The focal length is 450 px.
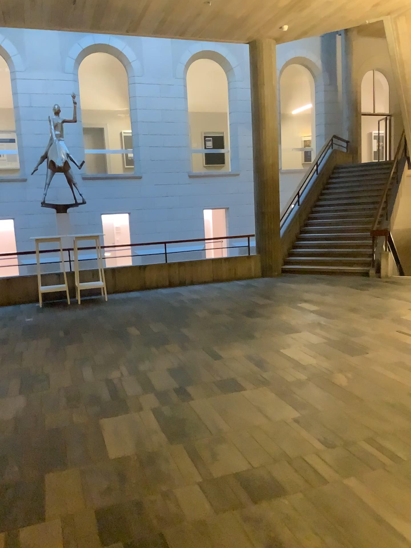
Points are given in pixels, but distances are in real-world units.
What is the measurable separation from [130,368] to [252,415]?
1536 mm

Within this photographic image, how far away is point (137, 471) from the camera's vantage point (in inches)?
107

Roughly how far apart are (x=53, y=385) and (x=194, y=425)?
156cm

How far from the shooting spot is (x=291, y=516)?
7.45 ft

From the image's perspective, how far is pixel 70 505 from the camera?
2438 mm

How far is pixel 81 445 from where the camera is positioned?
305 centimetres

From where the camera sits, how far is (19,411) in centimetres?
362

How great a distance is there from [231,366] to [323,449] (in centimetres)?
162

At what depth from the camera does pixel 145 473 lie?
8.87 ft

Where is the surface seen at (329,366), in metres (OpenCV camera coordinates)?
(1.17, 0.92, 4.26)

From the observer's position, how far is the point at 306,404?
11.5 feet

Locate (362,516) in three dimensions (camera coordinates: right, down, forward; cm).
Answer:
(78, 123, 225)

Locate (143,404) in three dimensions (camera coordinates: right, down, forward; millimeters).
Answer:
(-487, 1089, 3627)

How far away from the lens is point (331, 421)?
322 cm

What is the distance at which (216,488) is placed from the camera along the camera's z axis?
2529 millimetres
